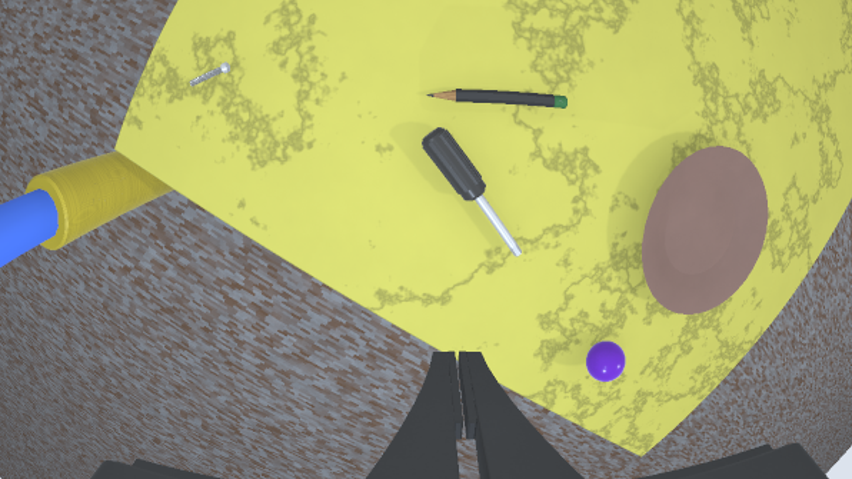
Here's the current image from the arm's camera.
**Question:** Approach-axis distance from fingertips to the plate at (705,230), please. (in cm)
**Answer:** ~22.7 centimetres

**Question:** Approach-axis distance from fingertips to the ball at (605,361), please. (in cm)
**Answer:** ~19.9 centimetres

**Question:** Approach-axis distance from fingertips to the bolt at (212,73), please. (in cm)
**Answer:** ~20.7 centimetres

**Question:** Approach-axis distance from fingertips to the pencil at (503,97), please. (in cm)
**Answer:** ~21.1 centimetres

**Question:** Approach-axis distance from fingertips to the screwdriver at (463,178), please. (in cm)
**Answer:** ~20.1 centimetres

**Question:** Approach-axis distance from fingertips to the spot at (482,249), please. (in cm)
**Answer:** ~22.8 centimetres

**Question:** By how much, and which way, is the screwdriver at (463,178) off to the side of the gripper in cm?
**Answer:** right 2.1 centimetres

